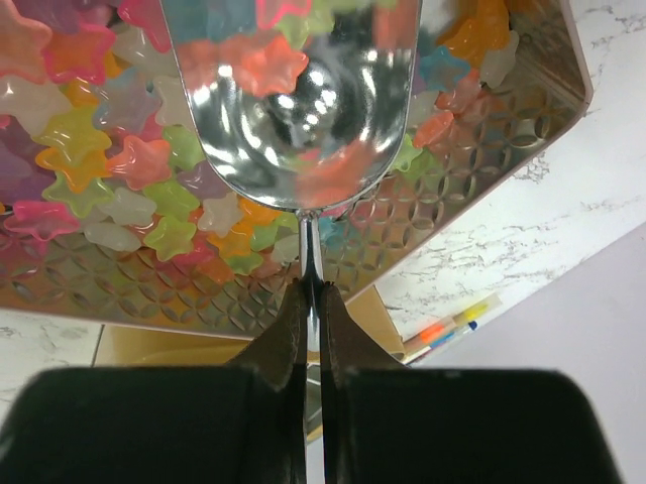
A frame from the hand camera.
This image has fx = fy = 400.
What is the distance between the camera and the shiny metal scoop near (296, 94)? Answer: Roughly 108mm
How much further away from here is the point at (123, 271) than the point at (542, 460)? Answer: Roughly 134mm
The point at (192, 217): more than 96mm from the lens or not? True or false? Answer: True
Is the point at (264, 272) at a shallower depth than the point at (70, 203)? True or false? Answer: False
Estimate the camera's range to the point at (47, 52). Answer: Roughly 103mm
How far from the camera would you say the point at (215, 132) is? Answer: Roughly 109mm
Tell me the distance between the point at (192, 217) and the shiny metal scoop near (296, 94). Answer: Roughly 83mm
